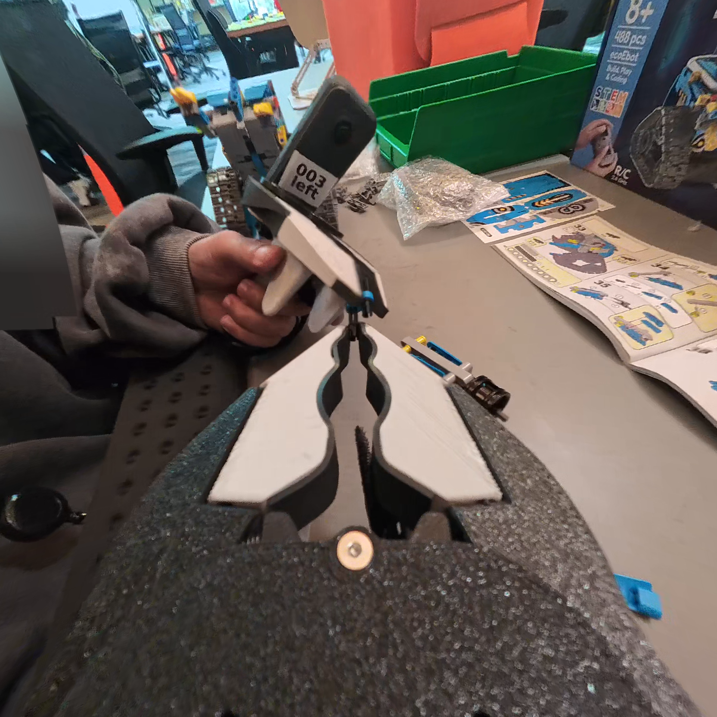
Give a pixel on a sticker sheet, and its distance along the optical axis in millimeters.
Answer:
[535,205], 387 millimeters

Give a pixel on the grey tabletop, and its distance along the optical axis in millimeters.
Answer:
(446, 294), 304 millimeters

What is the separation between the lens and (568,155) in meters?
0.463

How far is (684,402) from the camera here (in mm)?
205

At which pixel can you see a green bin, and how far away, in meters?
(477, 112), 0.388 meters

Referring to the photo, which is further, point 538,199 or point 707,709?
point 538,199

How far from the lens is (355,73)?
2.210 feet

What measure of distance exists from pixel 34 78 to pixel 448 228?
1157 mm

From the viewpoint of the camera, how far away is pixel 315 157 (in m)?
0.225

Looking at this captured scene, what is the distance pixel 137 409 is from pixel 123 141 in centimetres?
118.6

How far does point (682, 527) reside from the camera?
0.534 feet

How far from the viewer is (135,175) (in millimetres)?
928

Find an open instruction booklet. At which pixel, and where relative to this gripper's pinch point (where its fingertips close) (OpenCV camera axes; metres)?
(605, 287), offset (0.218, -0.047, 0.112)

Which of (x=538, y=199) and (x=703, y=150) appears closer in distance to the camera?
(x=703, y=150)

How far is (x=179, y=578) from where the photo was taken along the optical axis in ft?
0.158

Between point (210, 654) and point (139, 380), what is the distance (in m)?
0.274

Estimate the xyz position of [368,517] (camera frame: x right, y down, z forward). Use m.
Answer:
(0.006, 0.097, 0.185)

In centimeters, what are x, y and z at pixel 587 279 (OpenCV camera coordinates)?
(21.3, -7.3, 27.9)

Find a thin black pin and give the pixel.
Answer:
[352,323]

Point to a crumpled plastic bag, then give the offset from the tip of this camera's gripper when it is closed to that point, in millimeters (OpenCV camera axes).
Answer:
(438, 190), offset (95, -184, 203)

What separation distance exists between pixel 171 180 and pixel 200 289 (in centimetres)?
103.4

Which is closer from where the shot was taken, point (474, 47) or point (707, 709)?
point (707, 709)

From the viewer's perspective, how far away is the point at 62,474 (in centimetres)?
21.4
